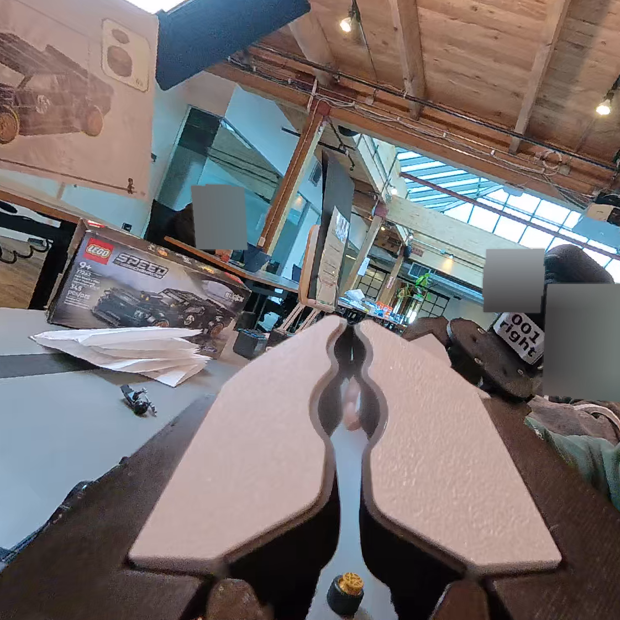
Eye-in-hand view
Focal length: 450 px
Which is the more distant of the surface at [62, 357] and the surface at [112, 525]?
the surface at [62, 357]
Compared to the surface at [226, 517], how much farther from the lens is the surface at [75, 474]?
26.9cm
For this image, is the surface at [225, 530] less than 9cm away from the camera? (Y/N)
Y
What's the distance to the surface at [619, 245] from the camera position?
463.9cm
